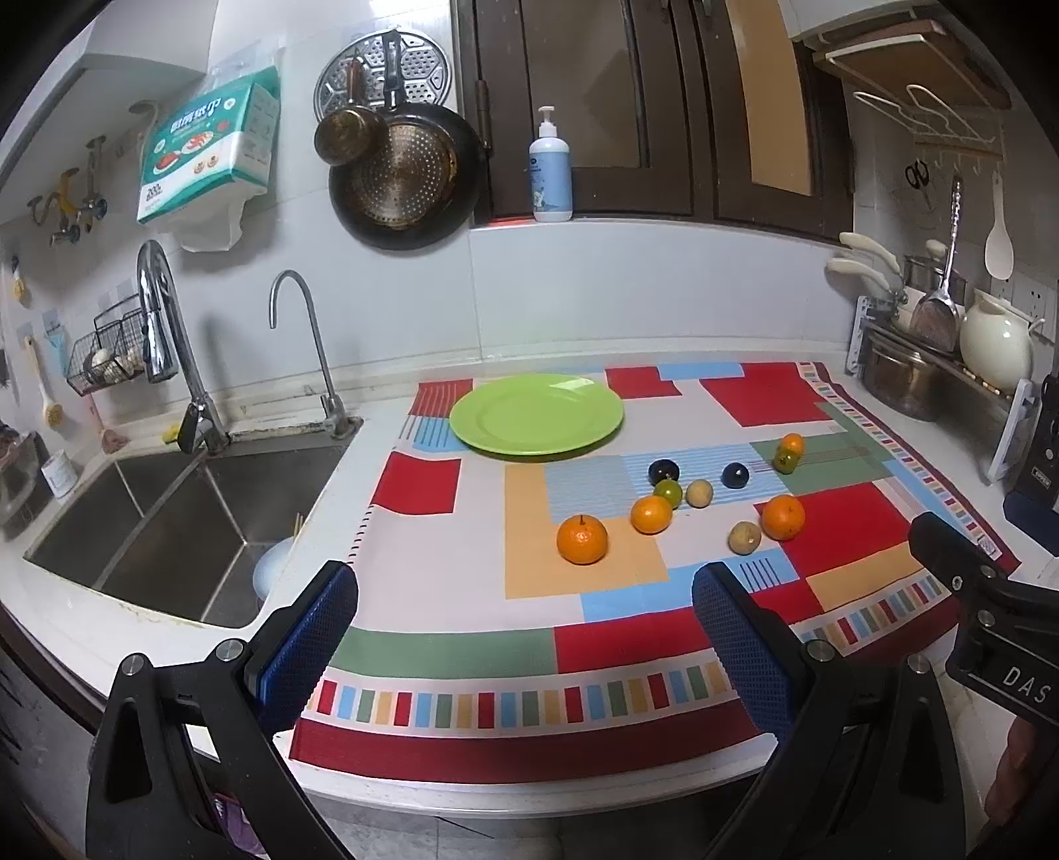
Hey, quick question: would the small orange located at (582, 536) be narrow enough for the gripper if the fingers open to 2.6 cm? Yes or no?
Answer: No.
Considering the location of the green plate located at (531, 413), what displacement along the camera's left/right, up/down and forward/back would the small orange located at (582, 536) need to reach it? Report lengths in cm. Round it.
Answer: 4 left; 11 up; 23 forward
